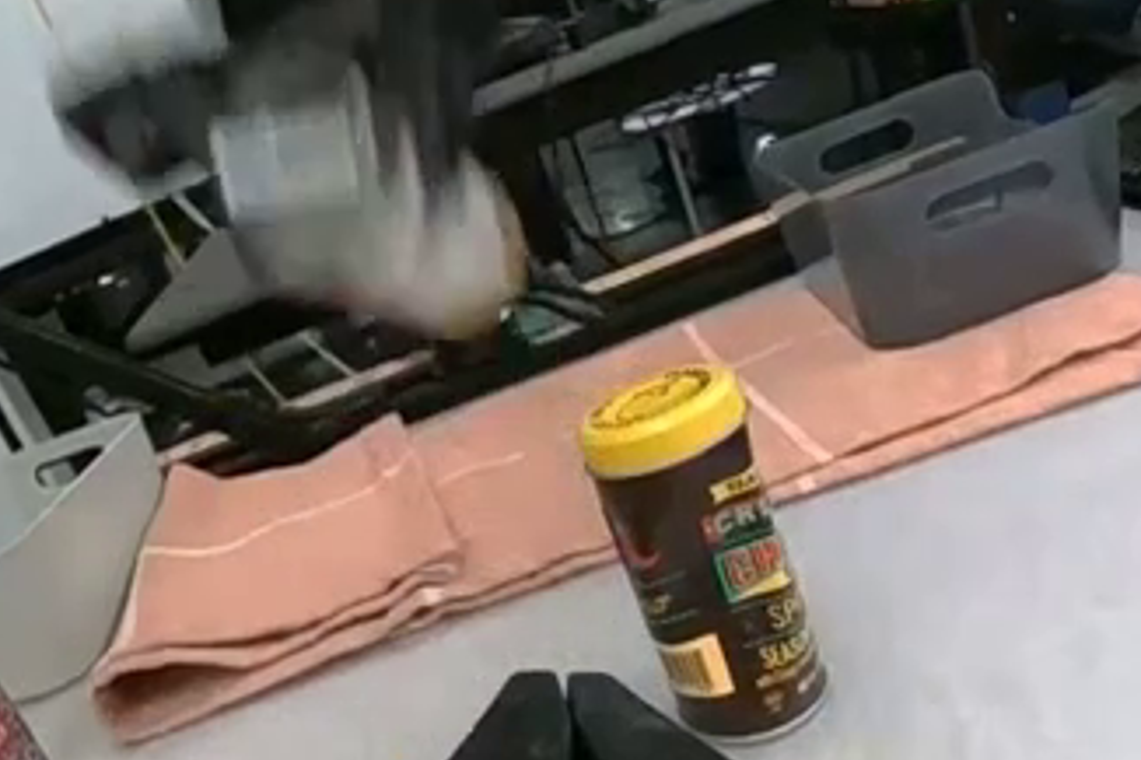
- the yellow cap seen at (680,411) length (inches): 1.8
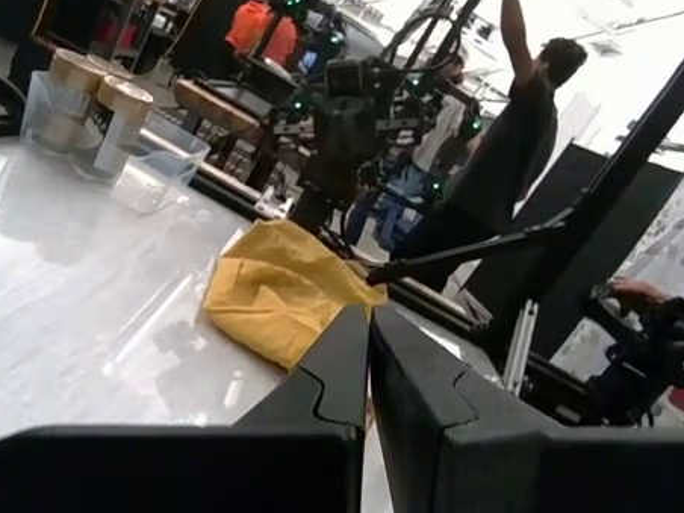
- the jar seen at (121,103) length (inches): 4.8
